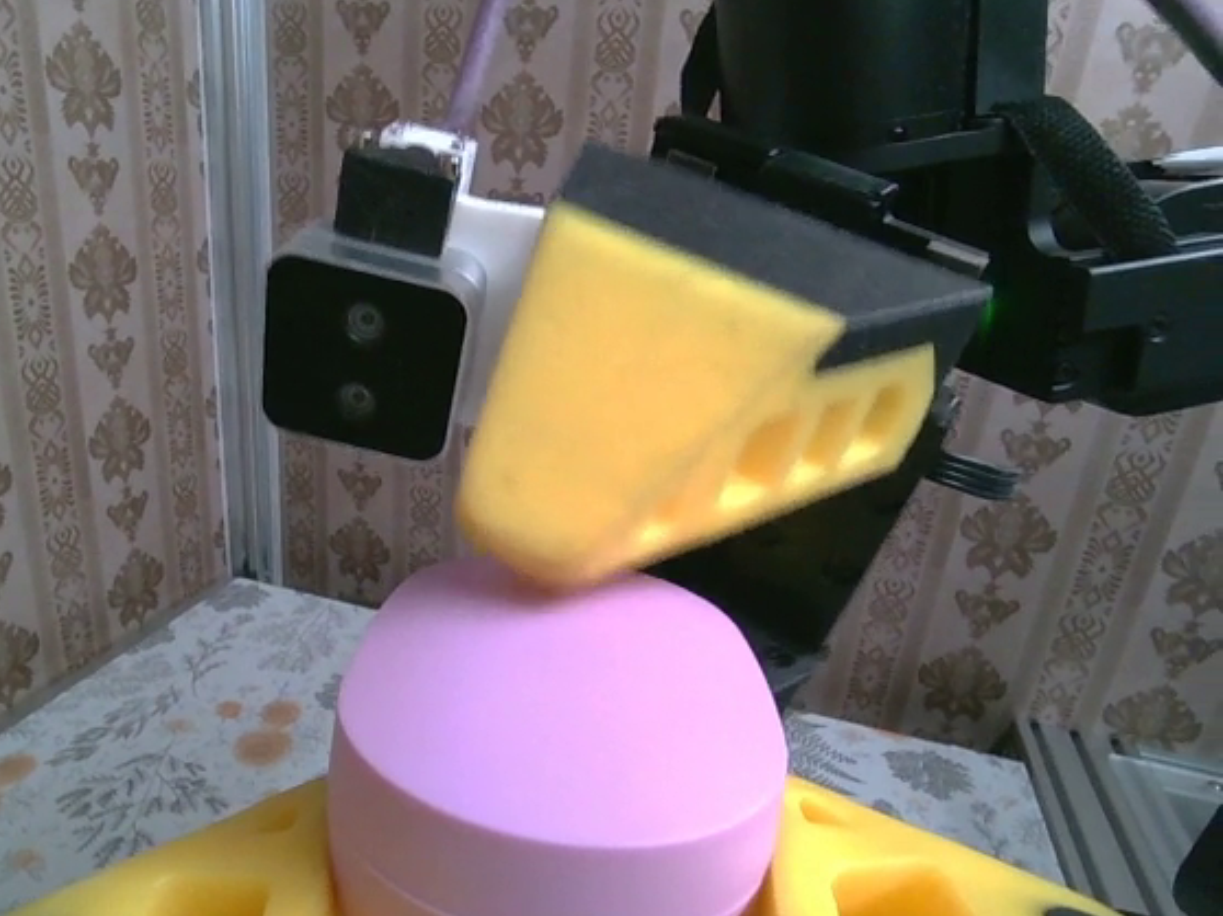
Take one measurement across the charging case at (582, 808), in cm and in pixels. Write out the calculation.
Physical span ≈ 4.0 cm
Edge pixels: (330, 782), (774, 829)
Apparent span = √((774 − 330)² + (829 − 782)²) = 446 px
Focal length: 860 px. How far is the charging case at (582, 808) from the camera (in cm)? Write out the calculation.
Distance from the camera = focal length × physical span ÷ apparent span = 860 × 4.0 ÷ 446 = 7.7 cm
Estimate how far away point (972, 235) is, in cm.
21.6
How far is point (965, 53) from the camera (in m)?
0.19
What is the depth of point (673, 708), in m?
0.08
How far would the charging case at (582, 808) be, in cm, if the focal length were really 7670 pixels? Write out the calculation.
Distance from the camera = focal length × physical span ÷ apparent span = 7670 × 4.0 ÷ 446 = 68.8 cm
